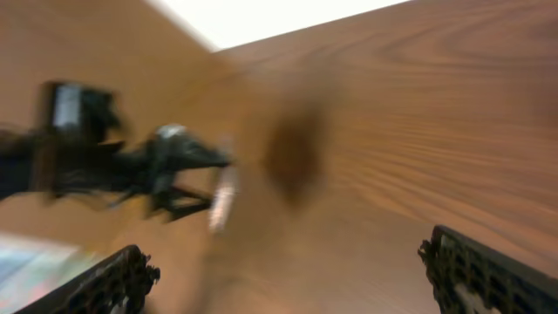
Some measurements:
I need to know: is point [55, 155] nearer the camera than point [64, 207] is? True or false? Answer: True
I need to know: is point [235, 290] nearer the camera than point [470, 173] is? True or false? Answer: False
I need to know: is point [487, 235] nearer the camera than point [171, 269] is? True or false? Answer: True
